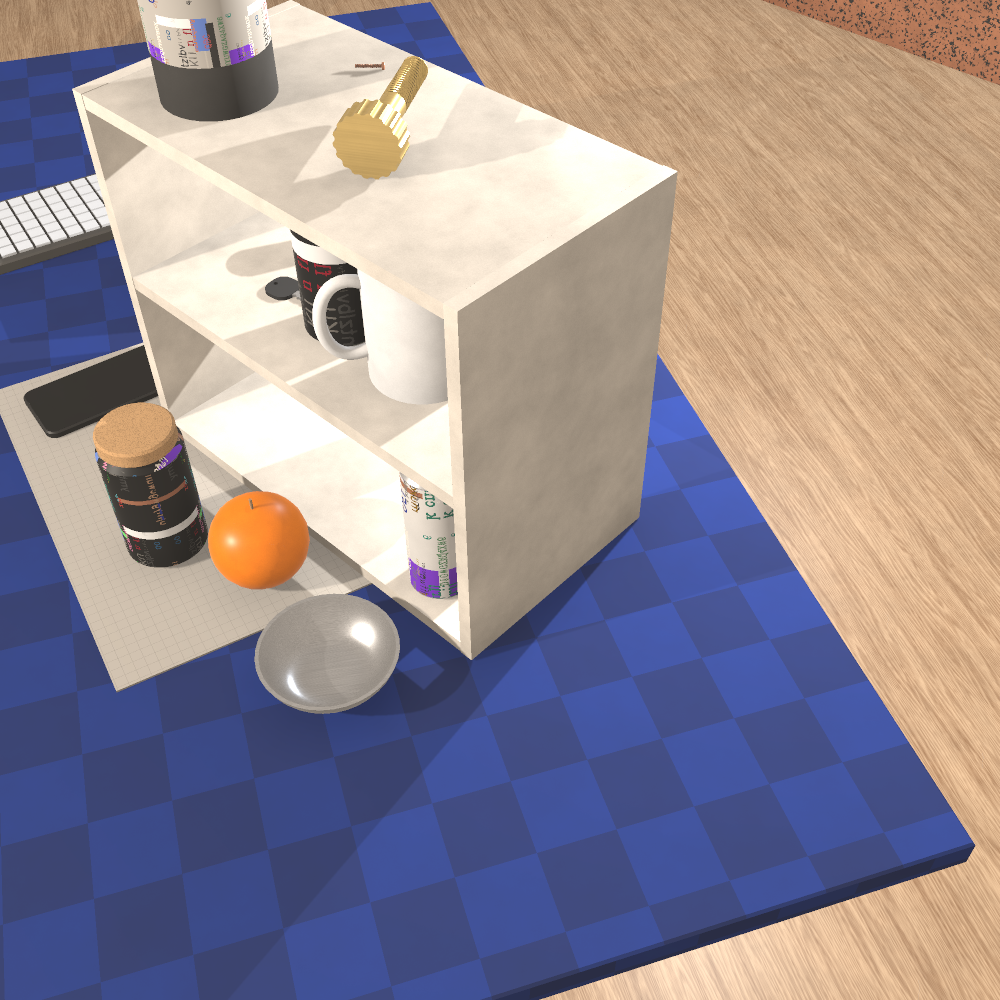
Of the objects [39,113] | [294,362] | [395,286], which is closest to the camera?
[395,286]

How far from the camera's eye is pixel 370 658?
0.943m

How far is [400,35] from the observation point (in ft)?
5.668

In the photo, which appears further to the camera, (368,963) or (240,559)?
(240,559)

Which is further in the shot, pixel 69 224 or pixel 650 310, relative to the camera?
pixel 69 224

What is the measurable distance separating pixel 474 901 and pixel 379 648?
0.219m

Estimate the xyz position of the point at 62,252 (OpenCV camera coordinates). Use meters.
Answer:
(-0.493, -0.279, 1.341)

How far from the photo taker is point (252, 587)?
972 mm

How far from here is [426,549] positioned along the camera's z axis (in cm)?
92.8

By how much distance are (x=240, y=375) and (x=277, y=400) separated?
0.164ft

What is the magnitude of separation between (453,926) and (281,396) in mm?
555

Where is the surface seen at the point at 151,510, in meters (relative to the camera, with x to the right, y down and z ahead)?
(-0.281, 0.008, 0.960)

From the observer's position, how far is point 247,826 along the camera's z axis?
84.8cm

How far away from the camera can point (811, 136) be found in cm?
284.7

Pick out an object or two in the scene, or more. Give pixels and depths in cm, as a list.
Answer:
- jar (150, 484): 94.1 cm
- bolt (380, 125): 77.3 cm

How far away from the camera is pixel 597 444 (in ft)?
3.025

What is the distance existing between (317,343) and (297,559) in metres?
0.176

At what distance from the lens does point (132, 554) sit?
39.76 inches
